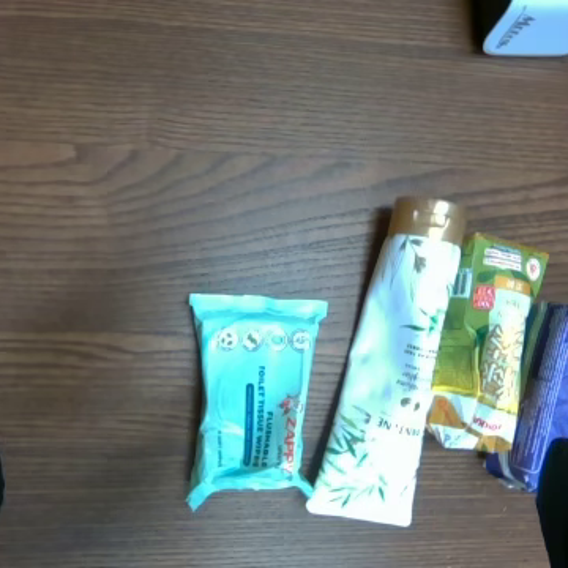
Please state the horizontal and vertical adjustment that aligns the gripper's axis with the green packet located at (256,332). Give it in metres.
left by 0.002, down by 0.095
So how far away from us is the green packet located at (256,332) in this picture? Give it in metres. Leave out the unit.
0.320
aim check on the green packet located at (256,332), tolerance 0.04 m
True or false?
false
